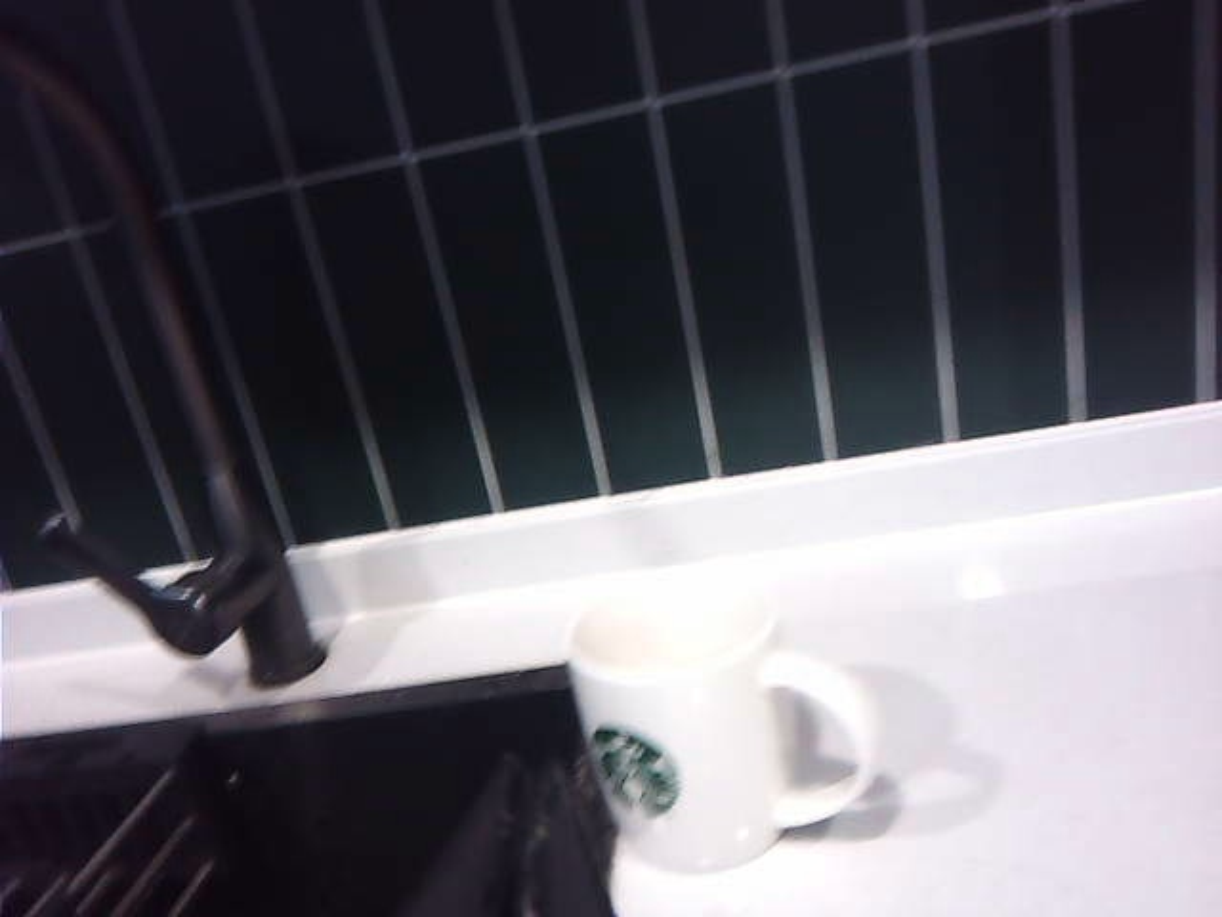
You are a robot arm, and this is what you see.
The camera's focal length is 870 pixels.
Q1. Does a 7cm opening suffice to grasp the mug across its width?
A1. no

Q2. Find the distance between the mug and the camera. (Unit: cm) Round it.
A2. roughly 31cm

